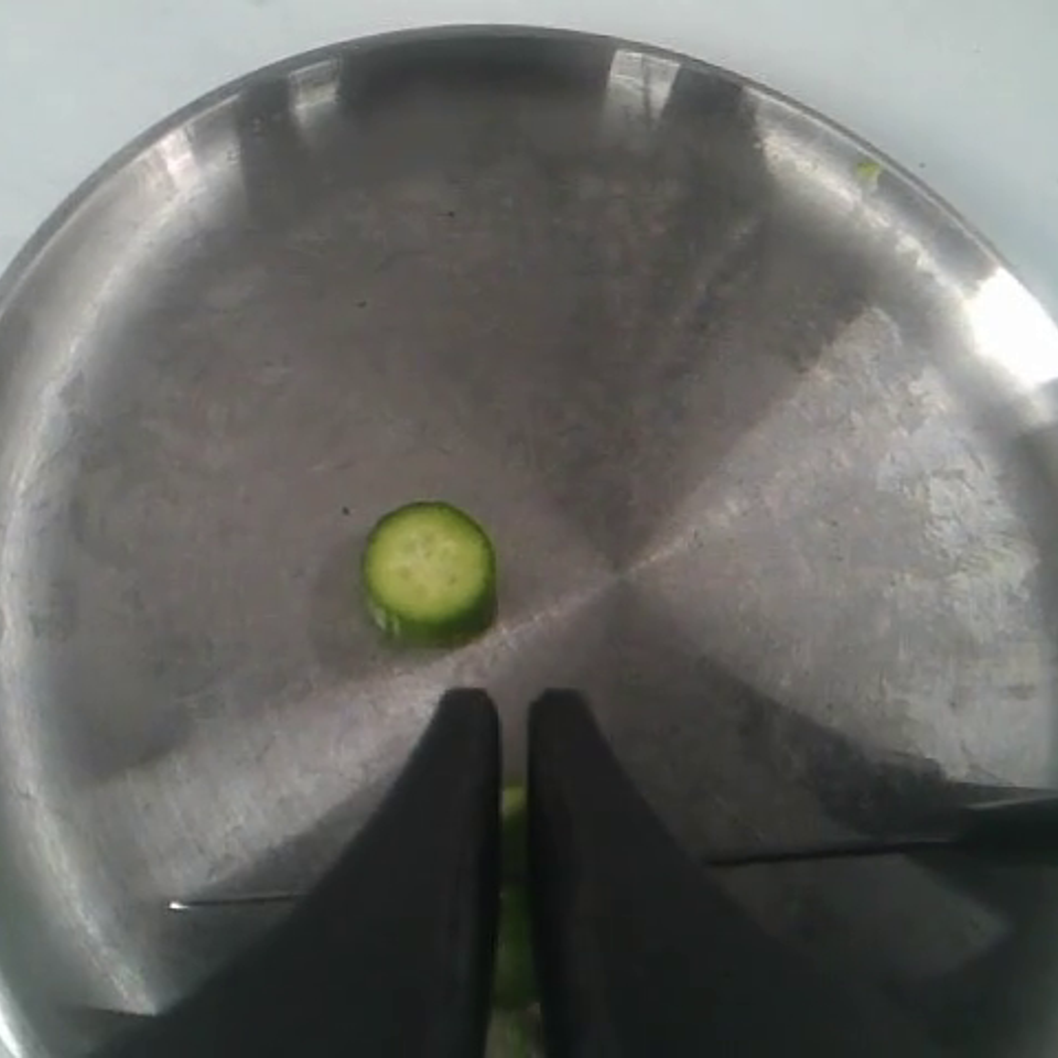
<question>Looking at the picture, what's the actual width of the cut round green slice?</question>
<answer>Approx. 2.5 centimeters</answer>
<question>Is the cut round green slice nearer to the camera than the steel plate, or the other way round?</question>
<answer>The cut round green slice</answer>
